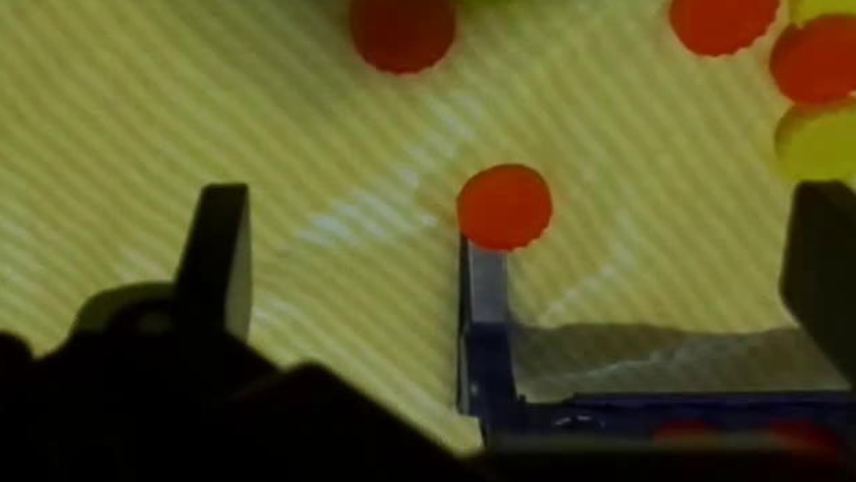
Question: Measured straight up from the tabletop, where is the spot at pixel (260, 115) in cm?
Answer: 0.0 centimetres

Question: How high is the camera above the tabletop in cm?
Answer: 27.4 centimetres

